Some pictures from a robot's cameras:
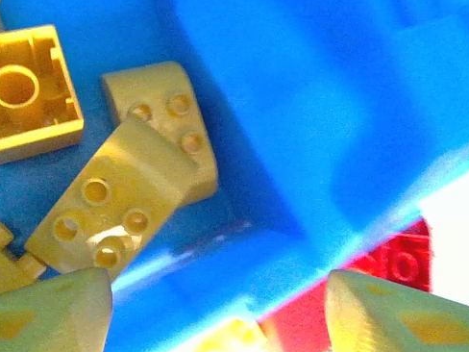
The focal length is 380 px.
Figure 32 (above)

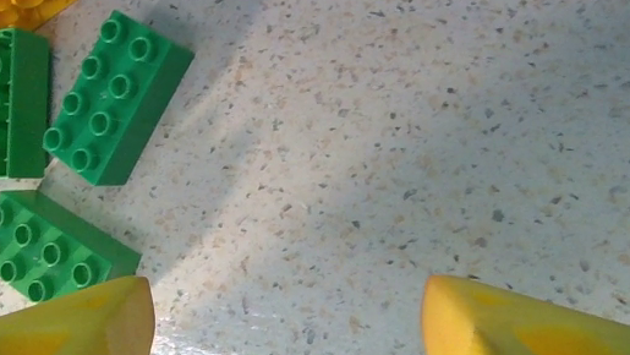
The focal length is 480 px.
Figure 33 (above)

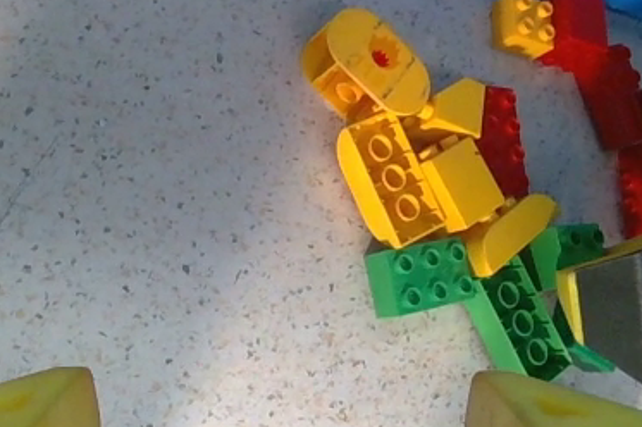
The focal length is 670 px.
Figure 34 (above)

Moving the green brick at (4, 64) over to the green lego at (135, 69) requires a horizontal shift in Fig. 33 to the right.
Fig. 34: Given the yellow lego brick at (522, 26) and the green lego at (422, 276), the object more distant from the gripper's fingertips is the yellow lego brick.
